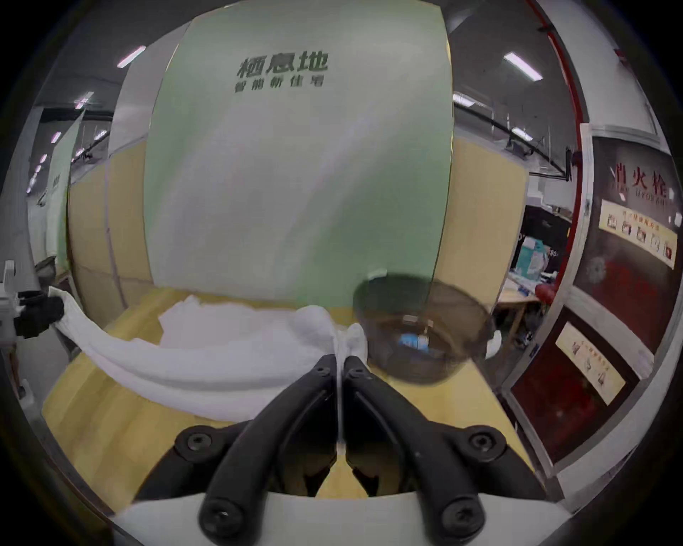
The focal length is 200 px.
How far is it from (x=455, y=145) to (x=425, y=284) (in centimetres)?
48.6

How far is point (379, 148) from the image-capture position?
20.01 inches

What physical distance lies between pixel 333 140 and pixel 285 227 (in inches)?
11.66

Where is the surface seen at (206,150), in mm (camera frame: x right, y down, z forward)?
(-442, -400, 483)

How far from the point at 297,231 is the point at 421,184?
403 mm

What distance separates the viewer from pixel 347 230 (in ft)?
1.94

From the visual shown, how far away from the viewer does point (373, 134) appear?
19.39 inches

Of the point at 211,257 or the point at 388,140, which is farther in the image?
the point at 211,257

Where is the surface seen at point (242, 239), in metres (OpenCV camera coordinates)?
(-0.317, -0.110, 0.593)

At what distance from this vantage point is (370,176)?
1.765 feet

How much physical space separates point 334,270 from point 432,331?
364 millimetres

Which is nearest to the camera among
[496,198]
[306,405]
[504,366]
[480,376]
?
[306,405]

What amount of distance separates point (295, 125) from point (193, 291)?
2.292 ft

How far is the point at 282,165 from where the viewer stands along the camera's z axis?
52.0 centimetres

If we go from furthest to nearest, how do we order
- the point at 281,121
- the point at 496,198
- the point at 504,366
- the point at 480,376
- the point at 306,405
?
the point at 504,366 > the point at 496,198 > the point at 281,121 > the point at 480,376 > the point at 306,405

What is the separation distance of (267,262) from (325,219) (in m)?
0.23

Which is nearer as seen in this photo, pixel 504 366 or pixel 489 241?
pixel 489 241

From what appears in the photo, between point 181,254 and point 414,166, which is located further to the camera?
point 181,254

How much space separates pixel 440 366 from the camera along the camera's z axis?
1.134 ft

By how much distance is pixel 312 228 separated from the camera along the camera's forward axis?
0.59 meters

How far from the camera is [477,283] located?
2.365 ft

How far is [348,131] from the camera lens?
490 mm

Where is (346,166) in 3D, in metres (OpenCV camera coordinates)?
(0.014, -0.307, 0.527)
